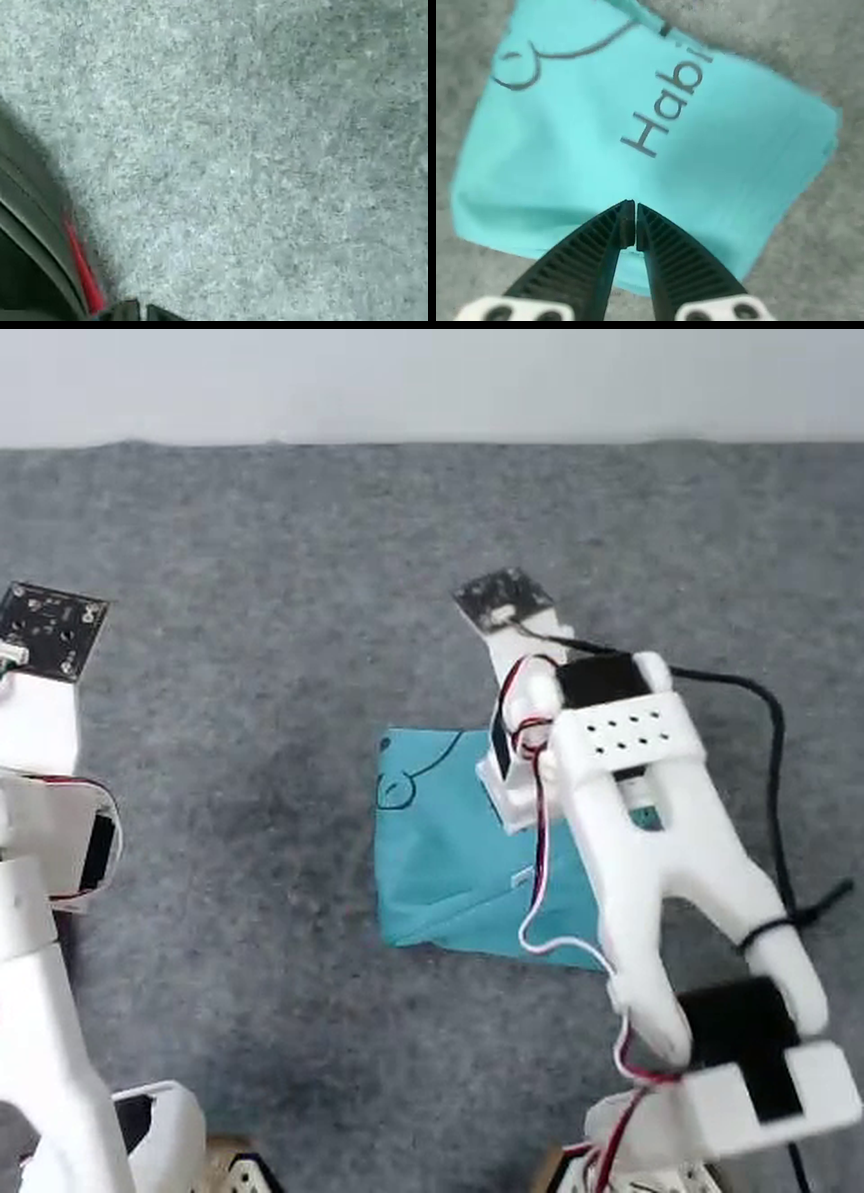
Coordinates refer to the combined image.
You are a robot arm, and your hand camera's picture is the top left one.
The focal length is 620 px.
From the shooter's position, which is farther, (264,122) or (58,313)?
(264,122)

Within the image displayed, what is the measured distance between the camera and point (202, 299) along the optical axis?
25.1cm

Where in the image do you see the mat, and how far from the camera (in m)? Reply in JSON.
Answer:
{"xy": [289, 88], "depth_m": 0.247}

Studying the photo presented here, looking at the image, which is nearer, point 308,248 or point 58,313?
point 58,313

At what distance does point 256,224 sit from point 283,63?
64mm

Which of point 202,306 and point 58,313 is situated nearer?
point 58,313

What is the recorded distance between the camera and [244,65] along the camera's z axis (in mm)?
249

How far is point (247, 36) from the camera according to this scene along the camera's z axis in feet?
0.81

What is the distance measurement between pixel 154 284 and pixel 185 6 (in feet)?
0.37

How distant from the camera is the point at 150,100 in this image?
0.824ft

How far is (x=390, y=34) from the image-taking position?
0.801 ft

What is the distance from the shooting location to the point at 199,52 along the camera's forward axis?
250mm

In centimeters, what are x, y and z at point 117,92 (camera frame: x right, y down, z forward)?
(-3.9, -2.7, 25.2)

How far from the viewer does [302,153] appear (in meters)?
0.25

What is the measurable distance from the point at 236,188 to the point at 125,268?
0.06m

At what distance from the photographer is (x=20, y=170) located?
9.21 inches

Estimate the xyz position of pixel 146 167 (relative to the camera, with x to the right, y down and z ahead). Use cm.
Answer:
(-2.8, 0.3, 25.2)

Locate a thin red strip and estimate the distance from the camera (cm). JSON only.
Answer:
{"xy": [84, 273], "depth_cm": 24.6}

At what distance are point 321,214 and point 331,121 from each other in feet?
0.12
